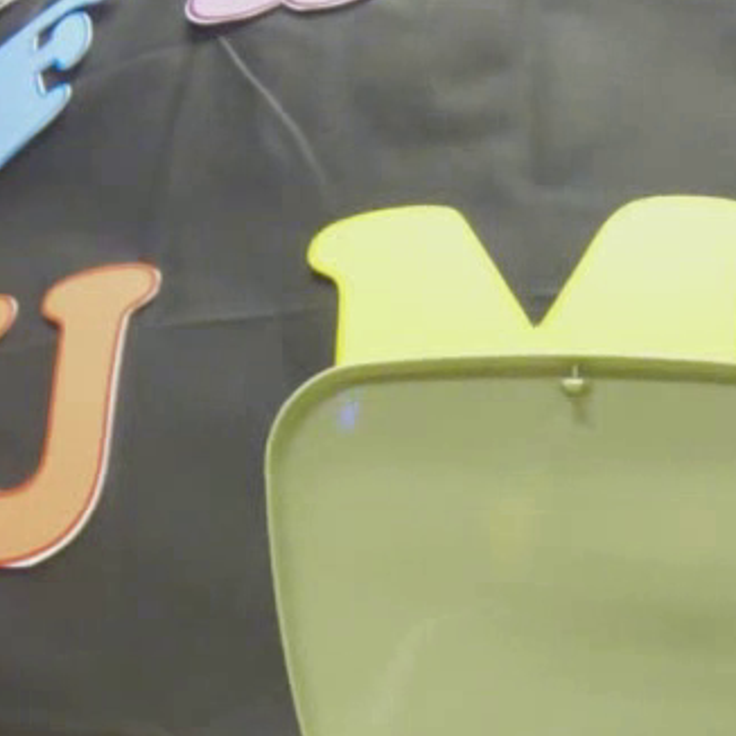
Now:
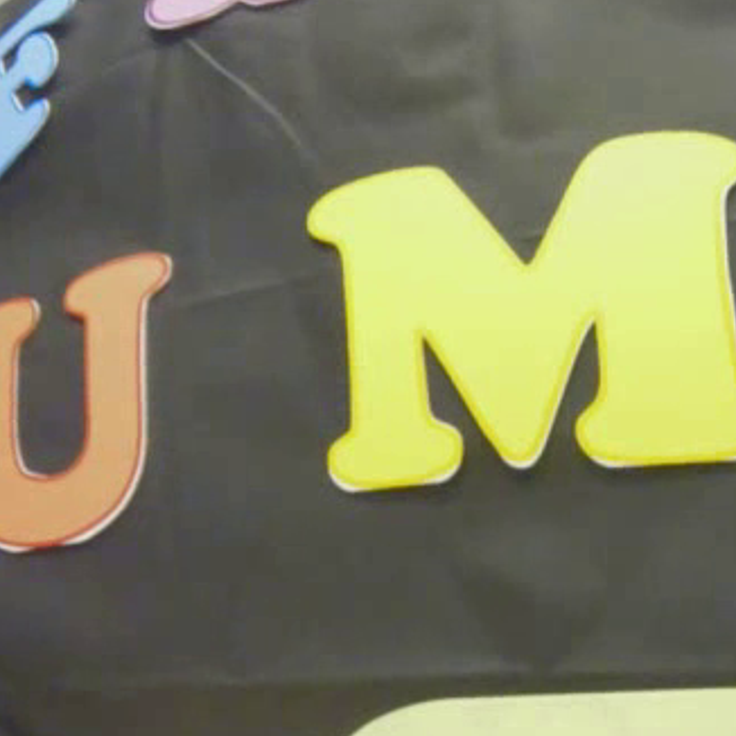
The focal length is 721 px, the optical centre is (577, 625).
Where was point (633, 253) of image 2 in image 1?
[650, 326]
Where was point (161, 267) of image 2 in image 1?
[149, 281]
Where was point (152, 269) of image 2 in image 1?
[139, 282]
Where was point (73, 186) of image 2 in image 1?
[76, 180]
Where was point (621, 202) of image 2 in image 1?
[645, 268]
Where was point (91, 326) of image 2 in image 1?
[67, 334]
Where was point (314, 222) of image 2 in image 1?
[316, 253]
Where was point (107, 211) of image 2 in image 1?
[105, 212]
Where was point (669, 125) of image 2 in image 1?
[704, 188]
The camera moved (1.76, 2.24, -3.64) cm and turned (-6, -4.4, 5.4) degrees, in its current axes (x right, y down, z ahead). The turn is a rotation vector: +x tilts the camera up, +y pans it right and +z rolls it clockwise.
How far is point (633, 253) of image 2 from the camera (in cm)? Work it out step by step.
Same point in image 1: (650, 326)
Lens distortion: too large to triangulate
Depth ≈ 44.6 cm
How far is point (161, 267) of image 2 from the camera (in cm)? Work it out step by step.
Same point in image 1: (149, 281)
Lens distortion: too large to triangulate
Depth ≈ 47.5 cm
